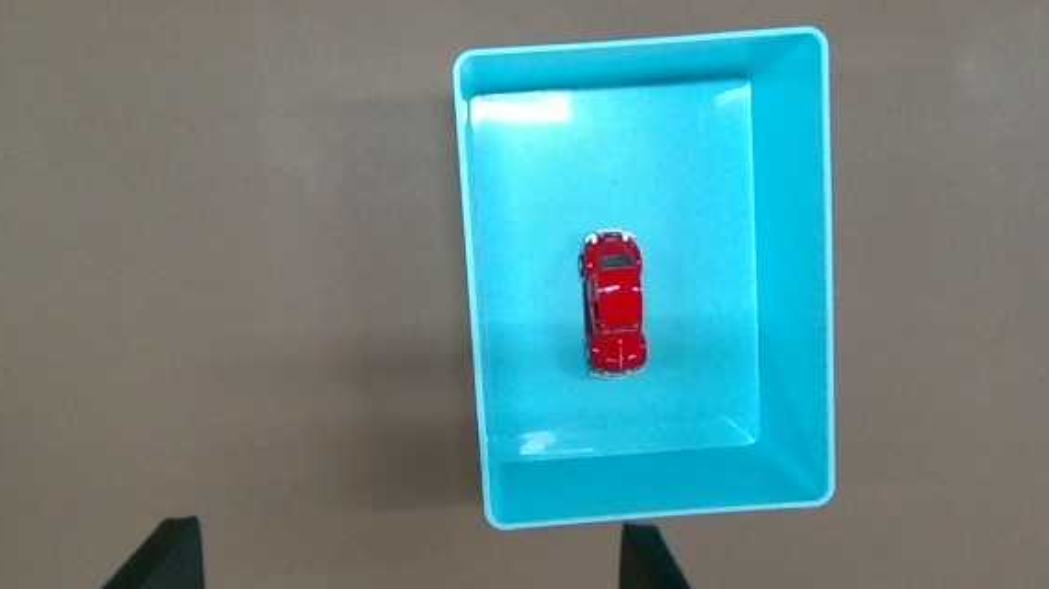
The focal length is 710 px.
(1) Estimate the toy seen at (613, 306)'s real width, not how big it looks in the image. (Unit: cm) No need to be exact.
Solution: Approximately 4 cm.
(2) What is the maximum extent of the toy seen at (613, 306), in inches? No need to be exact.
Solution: That's around 4 in.
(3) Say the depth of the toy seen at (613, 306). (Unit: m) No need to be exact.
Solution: It's roughly 0.53 m from the lens.
